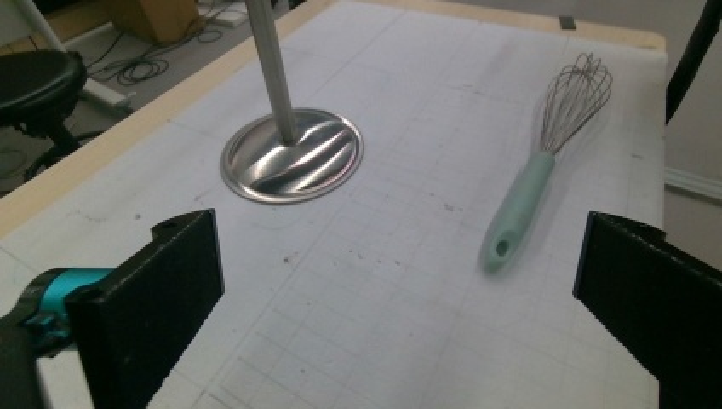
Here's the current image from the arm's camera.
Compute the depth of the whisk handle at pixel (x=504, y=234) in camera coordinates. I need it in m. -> 0.281 m
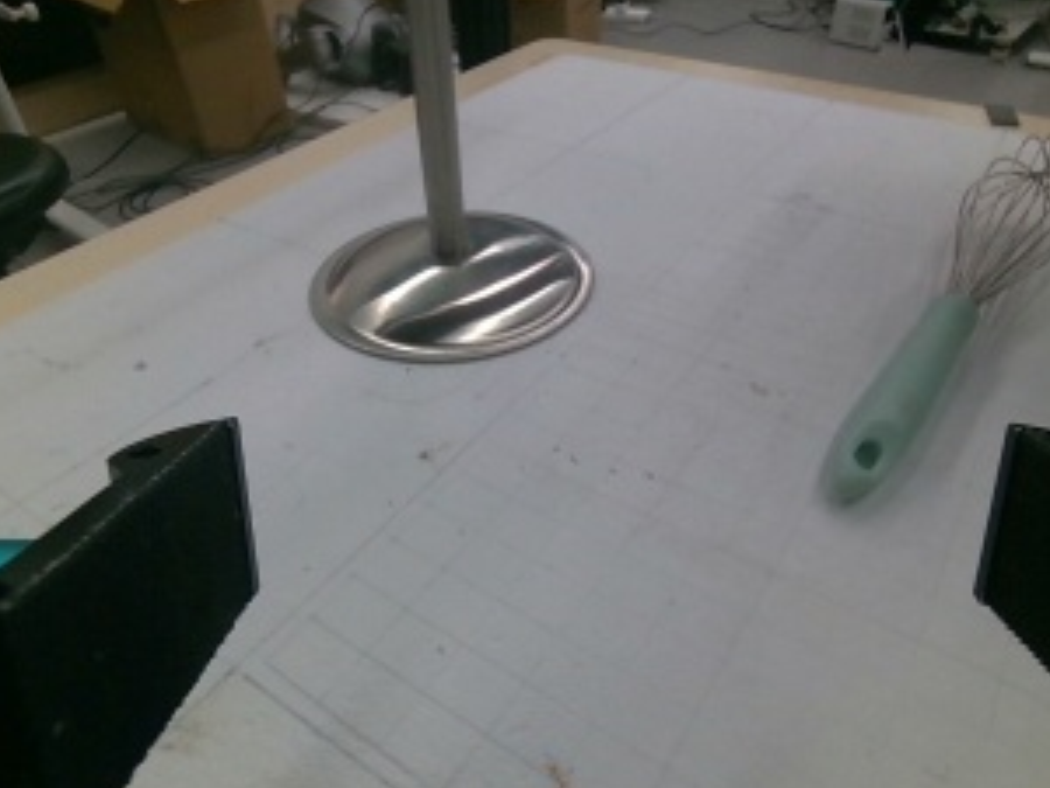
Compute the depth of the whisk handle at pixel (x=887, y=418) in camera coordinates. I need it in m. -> 0.285 m
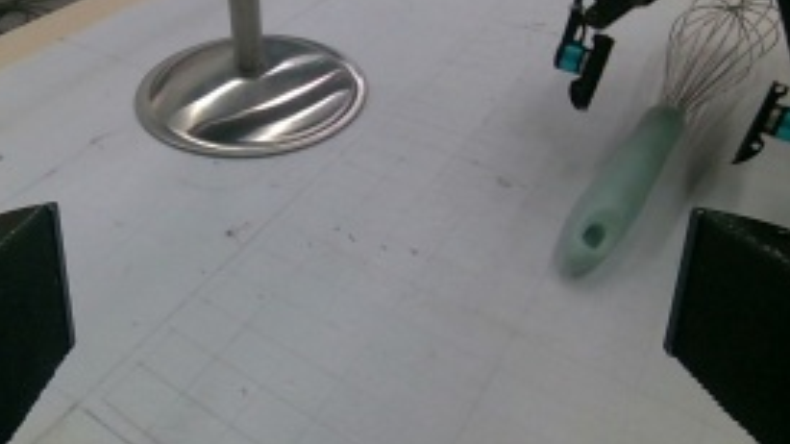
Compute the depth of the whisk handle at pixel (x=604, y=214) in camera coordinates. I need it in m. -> 0.283 m
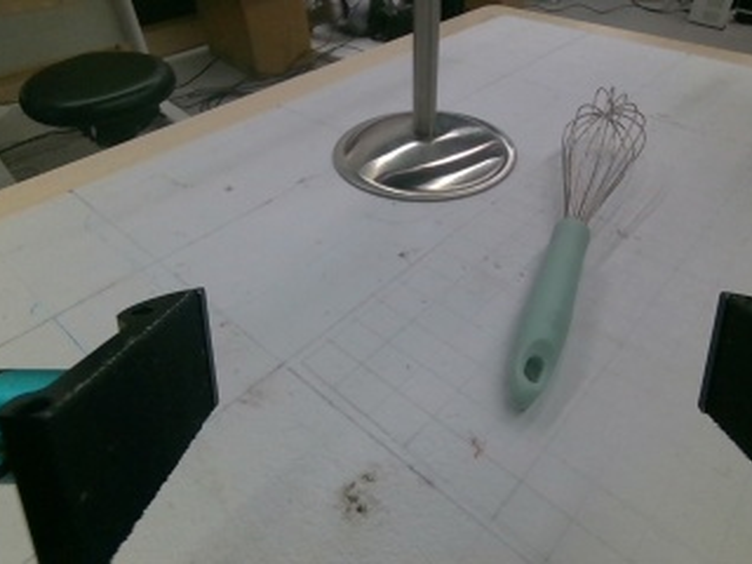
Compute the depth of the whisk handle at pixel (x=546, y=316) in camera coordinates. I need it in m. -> 0.257 m
